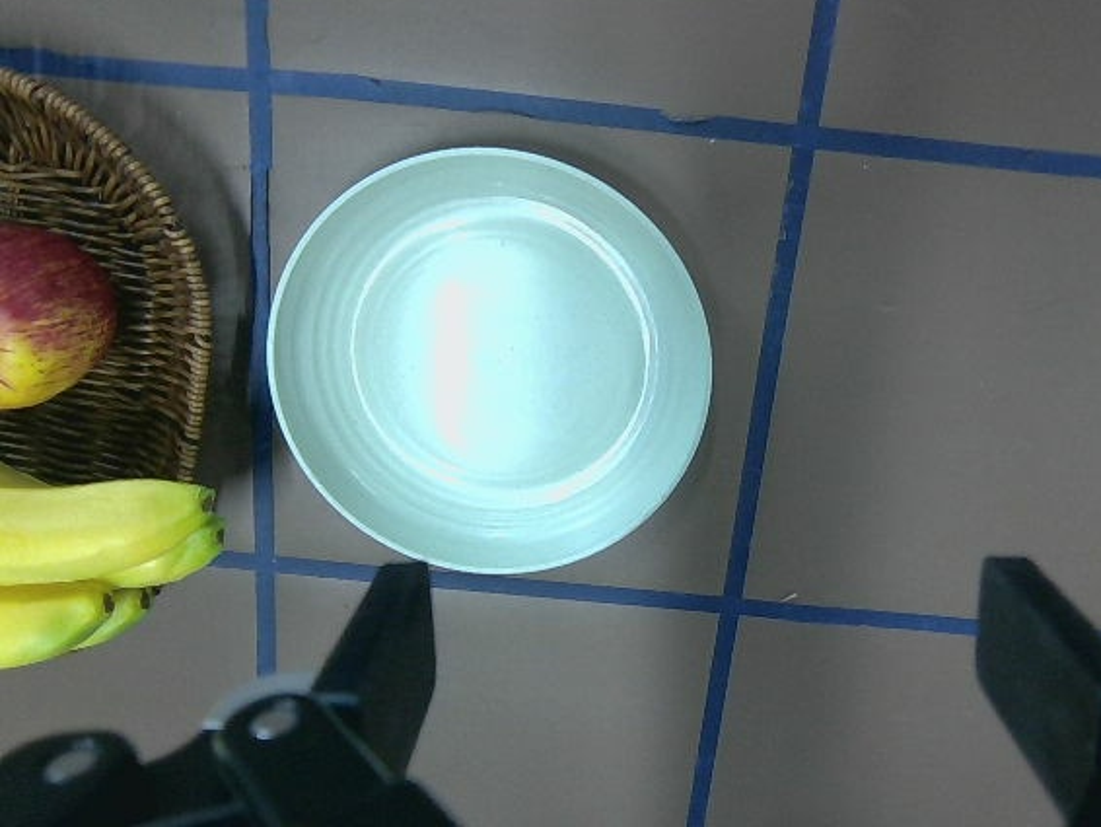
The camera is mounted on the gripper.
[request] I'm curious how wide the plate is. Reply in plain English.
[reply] About 19.7cm across.
